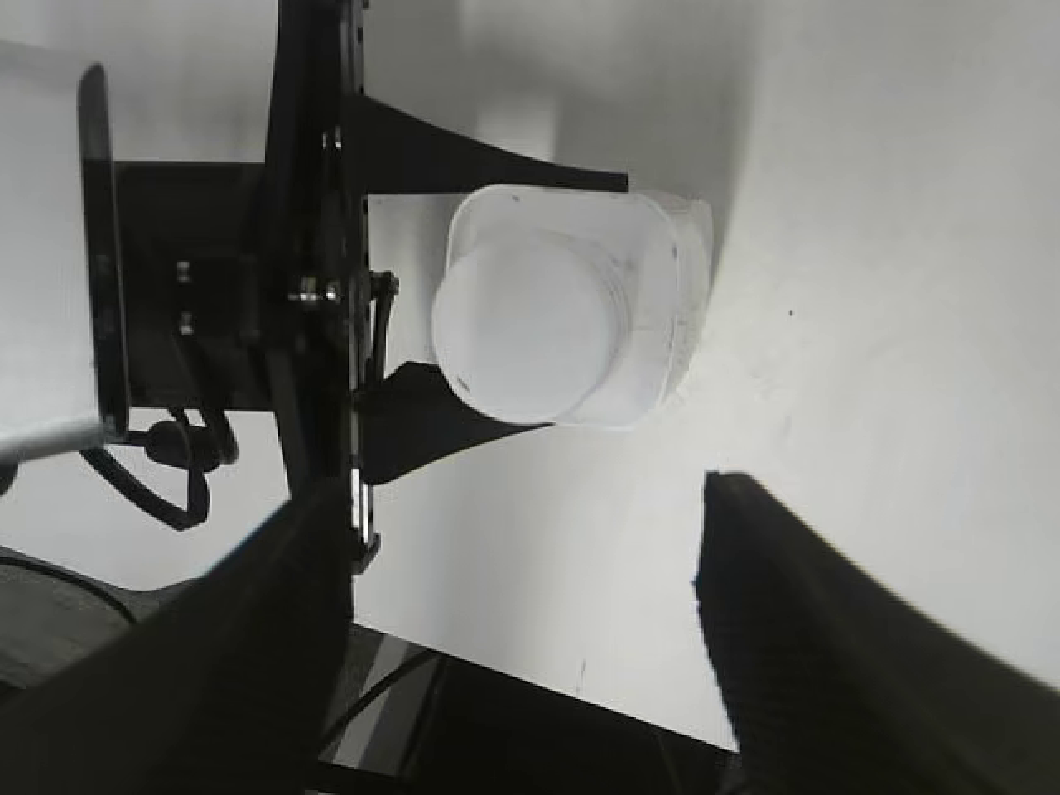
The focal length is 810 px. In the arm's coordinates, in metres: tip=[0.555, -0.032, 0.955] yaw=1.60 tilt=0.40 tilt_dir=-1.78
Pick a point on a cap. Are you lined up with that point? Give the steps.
Cap: pixel (527, 320)
Going straight down, the gripper lands at: (648, 372)
Gap right in the picture ≈ -0.020 m
Gap up in the picture ≈ 0.018 m
Picture right, in the arm's axes = (cos(yaw), sin(yaw)) = (cos(1.60), sin(1.60)) = (-0.029, 1.000)
Picture up, in the arm's axes = (-sin(yaw), cos(yaw)) = (-1.000, -0.029)
Move = gap right * picture right + gap up * picture up = -0.020 * (-0.029, 1.000) + 0.018 * (-1.000, -0.029) = (-0.017, -0.021) m
Goal = tip + move = (0.555, -0.032) + (-0.017, -0.021) = (0.538, -0.053) m
Length of the move = sqrt((-0.017)^2 + (-0.021)^2) = 0.027 m
Lined up (within 0.02 m)? 0.027 >= 0.02, so no
